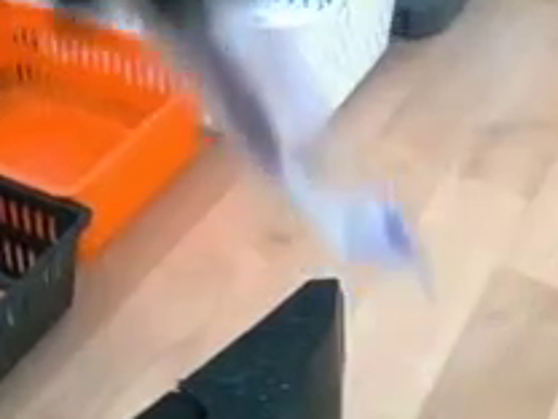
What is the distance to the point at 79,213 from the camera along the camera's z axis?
1.188 feet

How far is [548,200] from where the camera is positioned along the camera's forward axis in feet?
1.429

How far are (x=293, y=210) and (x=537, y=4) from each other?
0.262 m

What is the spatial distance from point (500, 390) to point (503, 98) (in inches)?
8.13

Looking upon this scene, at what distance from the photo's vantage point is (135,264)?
1.369ft

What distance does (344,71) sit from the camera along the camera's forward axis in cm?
47.2

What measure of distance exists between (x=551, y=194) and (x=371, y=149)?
0.099 meters

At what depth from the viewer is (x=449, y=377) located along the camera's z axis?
1.184ft

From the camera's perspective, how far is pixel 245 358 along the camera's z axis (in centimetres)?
8.4

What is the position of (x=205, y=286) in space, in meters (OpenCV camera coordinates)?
(-0.032, 0.034, 0.405)

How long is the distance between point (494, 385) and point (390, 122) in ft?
0.592

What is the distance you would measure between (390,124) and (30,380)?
23.1 cm

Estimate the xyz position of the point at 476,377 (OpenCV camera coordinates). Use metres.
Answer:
(0.083, 0.070, 0.360)

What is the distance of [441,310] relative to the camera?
38.6 cm

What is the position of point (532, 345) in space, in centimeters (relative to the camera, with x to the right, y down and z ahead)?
(11.0, 5.9, 37.0)

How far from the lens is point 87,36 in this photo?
1.534 ft

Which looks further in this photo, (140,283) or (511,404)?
(140,283)

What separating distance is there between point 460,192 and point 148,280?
0.161 m

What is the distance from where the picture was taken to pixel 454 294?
39.4 centimetres
